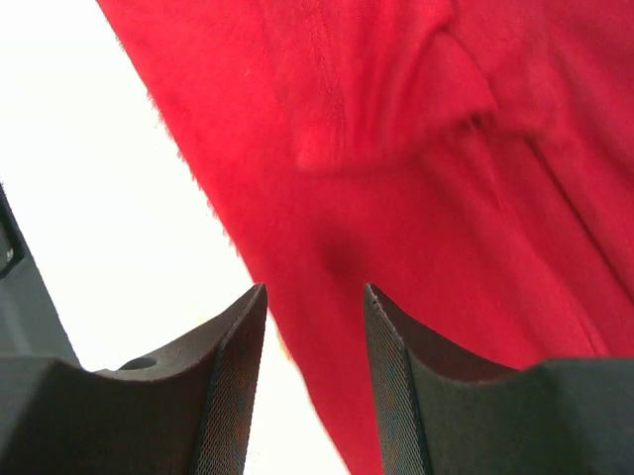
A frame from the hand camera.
<question>How far into the scene is the surface at (334, 258), counting from the camera, in centimeters? A rough figure will do.</question>
<answer>around 19 centimeters</answer>
<question>Tell me how far into the scene the surface at (227, 92) sits, measured from the camera. (Unit: centimeters) A rough figure will do.</question>
<answer>around 20 centimeters</answer>
<question>Calculate the distance from the surface at (334, 258) to the surface at (529, 104). (Unit: centimeters) A rough figure will do.</question>
<answer>around 10 centimeters</answer>
<question>Could you check if the surface at (481, 32) is closer to the camera than 34 centimeters?</question>
<answer>yep</answer>
<question>Is the surface at (296, 71) more than 10 centimeters from where the picture was taken?</question>
<answer>yep</answer>
<question>What's the range from the camera to the surface at (534, 173), in centimeters? A rough figure will do.</question>
<answer>around 15 centimeters</answer>
<question>Guess how far the surface at (529, 104) is from the lens. (Unit: centimeters) A rough figure will do.</question>
<answer>around 15 centimeters</answer>
<question>Camera-to-surface at (15, 114) range, in centimeters? A rough figure will do.</question>
<answer>around 27 centimeters</answer>
